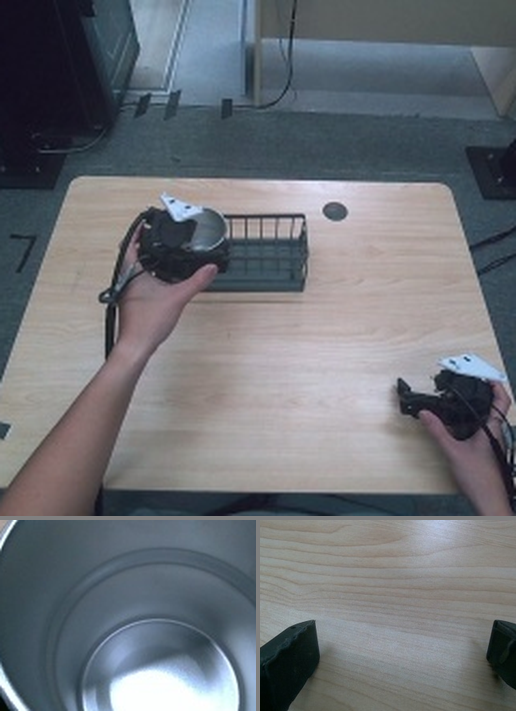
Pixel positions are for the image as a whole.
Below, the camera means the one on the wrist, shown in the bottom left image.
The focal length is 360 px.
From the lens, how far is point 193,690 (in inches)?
4.92

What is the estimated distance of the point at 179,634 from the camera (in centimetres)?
13.5

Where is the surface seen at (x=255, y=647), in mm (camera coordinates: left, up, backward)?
(-38, -9, -106)

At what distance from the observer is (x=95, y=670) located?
12.7 cm

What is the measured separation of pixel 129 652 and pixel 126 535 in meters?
0.053

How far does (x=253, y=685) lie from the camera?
0.107 meters

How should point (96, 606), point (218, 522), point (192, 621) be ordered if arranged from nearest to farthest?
point (218, 522)
point (96, 606)
point (192, 621)

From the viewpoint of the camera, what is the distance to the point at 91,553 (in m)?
0.093

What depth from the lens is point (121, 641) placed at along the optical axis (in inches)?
5.24

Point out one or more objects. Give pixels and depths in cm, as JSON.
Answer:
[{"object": "cup", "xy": [187, 626], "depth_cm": 13.3}]

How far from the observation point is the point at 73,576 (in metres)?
0.093

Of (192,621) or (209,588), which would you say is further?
(192,621)

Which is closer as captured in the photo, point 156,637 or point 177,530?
point 177,530

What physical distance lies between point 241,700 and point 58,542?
2.96 inches

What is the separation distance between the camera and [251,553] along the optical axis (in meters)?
0.090

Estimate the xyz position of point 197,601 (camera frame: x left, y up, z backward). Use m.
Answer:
(-0.023, 0.005, -0.119)

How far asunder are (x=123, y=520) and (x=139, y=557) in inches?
0.54
